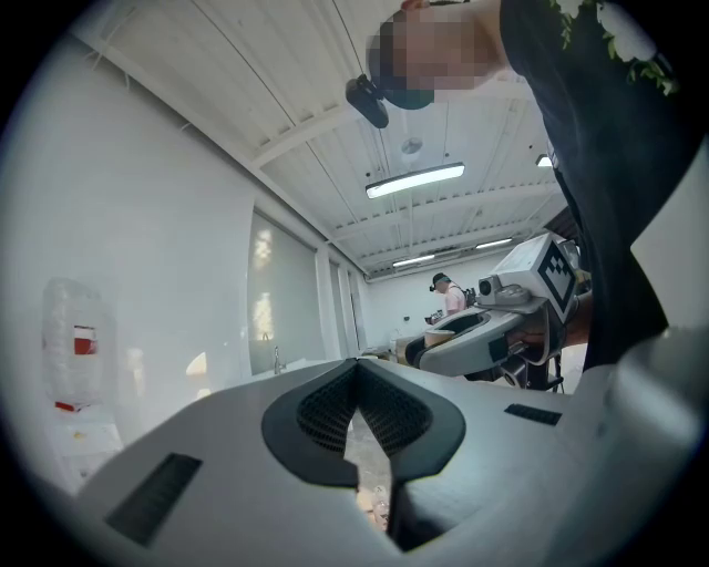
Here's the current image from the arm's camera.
- Say the depth of the spot at <387, 254>. [centimetres] Roughly is fine.
- 440 centimeters
- Say the depth of the spot at <235, 160>. [centimetres] Roughly is fine.
- 132 centimeters
- Say the depth of the spot at <320, 261>. [centimetres] Roughly is fine.
- 314 centimeters
- Say the depth of the spot at <377, 166>. [centimetres] Roughly is fine.
- 189 centimeters
- Say the depth of the spot at <343, 178>. [centimetres] Roughly is fine.
- 202 centimeters
